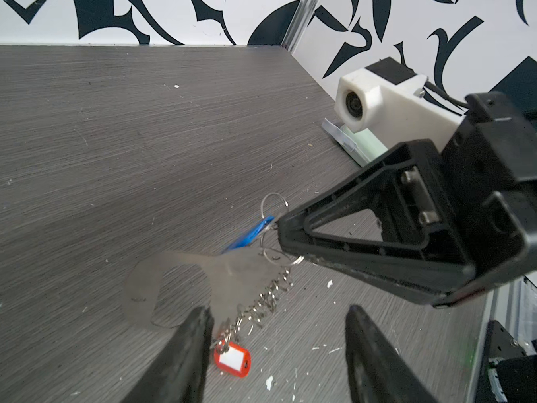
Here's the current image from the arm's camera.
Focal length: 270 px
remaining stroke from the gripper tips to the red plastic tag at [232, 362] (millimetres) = 89
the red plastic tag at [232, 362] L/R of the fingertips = left
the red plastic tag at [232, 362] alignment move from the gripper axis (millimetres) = 39 to the left, 178 down
